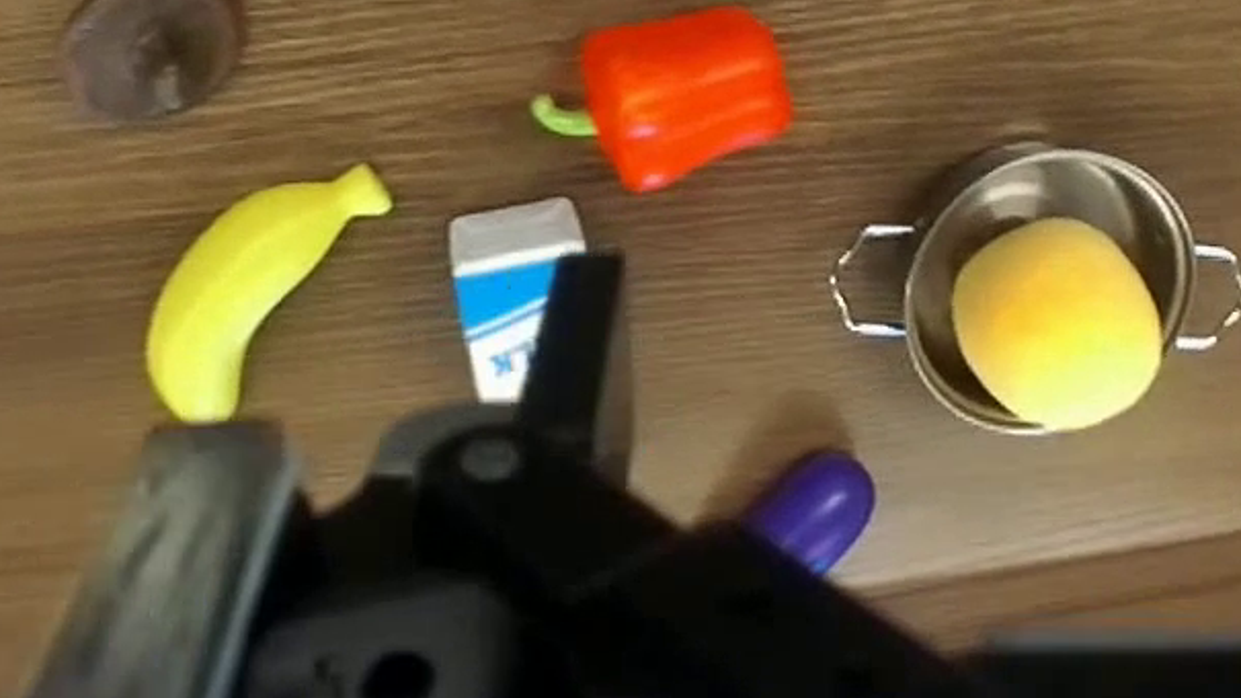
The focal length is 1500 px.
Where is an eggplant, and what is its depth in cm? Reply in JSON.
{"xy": [815, 510], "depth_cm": 51.8}
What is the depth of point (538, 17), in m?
0.46
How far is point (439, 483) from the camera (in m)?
0.11
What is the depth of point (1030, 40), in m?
0.49
